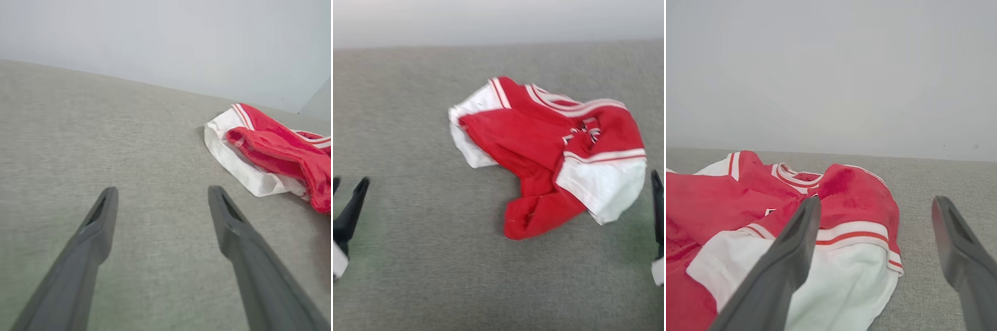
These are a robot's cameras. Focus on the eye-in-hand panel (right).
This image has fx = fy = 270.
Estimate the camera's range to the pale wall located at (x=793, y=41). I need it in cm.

49.9 centimeters

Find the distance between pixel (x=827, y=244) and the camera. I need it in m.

0.190 meters

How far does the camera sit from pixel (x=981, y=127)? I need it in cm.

50.0 centimeters

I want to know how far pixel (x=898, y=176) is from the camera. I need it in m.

0.344 meters

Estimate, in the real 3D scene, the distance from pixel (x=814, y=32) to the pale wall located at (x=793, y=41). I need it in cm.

4.4 centimeters

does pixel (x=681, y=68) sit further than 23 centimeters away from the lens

yes

